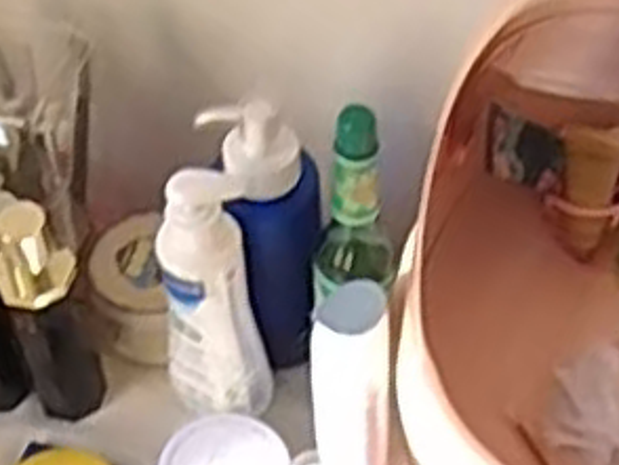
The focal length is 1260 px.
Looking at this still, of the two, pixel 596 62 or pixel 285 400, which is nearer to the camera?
pixel 596 62

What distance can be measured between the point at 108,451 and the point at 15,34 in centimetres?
27.0

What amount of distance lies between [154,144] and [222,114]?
0.164 m

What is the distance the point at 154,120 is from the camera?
2.765ft

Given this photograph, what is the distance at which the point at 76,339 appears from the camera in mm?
793

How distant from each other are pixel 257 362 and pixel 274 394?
4.6 centimetres

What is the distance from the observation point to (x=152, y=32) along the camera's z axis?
32.35 inches

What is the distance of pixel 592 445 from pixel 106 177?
38.8 cm

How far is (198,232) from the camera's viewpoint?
674 mm

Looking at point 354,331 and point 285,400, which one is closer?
point 354,331

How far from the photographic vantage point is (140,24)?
2.686 ft

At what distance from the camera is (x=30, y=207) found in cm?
69.5

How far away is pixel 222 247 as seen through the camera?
0.683 metres

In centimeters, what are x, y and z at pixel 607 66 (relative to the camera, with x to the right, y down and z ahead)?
(16.5, -9.2, 70.9)

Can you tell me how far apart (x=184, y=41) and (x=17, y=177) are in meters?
0.149

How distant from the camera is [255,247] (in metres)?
0.740

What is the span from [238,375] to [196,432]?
0.141 ft

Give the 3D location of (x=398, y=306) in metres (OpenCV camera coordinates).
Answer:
(0.046, 0.038, 0.652)

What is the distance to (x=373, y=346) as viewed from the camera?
0.677 meters

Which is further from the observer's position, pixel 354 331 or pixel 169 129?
pixel 169 129

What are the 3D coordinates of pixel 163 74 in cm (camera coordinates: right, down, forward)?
(-9.7, -10.5, 83.0)
